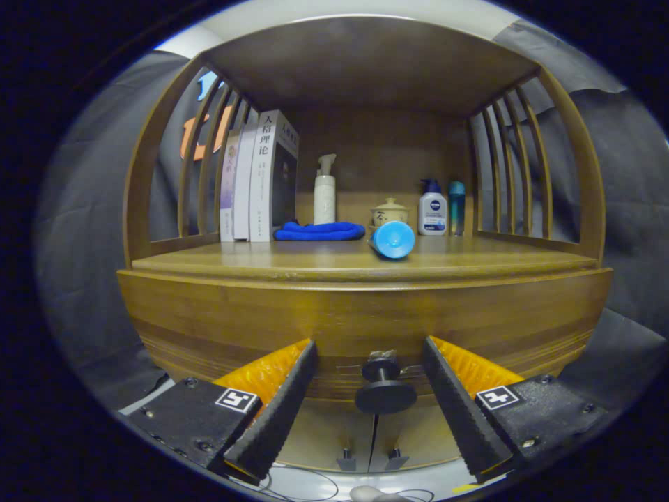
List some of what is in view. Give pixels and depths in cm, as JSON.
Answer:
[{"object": "shut drawer", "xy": [363, 321], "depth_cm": 13.5}, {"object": "drawer knob", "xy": [385, 386], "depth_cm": 9.4}, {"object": "blue bottle", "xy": [394, 239], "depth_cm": 16.4}, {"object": "countertop", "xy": [231, 265], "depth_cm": 16.0}, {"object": "desk", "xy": [307, 263], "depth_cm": 16.2}]

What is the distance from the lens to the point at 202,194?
30.7 centimetres

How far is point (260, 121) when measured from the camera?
316 millimetres

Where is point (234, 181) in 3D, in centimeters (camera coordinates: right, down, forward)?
(-17.5, -13.4, 33.9)

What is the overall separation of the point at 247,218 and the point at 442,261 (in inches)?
11.91

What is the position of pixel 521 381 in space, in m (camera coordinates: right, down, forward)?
(0.077, 0.066, 0.053)

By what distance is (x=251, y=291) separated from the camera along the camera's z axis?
140 mm

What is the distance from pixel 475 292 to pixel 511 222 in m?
0.297

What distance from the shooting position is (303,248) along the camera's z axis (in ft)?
0.835

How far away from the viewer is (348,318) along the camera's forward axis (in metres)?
0.136

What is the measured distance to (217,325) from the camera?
14.7 centimetres

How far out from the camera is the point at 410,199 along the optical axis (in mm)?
463

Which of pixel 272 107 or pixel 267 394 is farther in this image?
pixel 272 107

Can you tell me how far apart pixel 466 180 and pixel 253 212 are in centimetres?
46.4

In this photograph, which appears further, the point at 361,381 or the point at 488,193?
the point at 488,193

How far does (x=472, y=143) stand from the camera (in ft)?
1.321

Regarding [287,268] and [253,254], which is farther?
[253,254]

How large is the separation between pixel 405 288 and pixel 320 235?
23.1 cm
